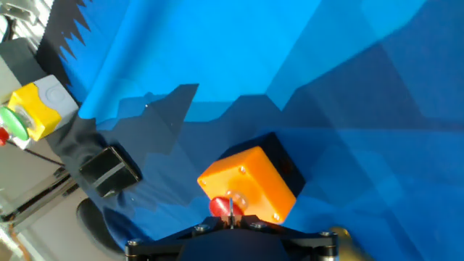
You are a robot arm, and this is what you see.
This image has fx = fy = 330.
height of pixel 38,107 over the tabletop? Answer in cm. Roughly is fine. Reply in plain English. It's 5 cm up.
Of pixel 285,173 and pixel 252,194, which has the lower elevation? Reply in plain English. It's pixel 285,173.
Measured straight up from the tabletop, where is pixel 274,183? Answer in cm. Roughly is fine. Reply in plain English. Its height is 4 cm.
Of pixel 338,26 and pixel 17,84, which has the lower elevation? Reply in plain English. It's pixel 338,26.
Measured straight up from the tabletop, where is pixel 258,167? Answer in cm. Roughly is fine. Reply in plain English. Its height is 5 cm.
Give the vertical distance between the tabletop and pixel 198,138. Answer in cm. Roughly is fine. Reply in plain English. Its height is 0 cm.
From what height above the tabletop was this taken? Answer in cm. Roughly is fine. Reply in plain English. The camera is at 26 cm.
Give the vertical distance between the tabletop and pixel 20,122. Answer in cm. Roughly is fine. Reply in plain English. It's 8 cm up.
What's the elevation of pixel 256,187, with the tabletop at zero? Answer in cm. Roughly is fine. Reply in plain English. Its height is 6 cm.
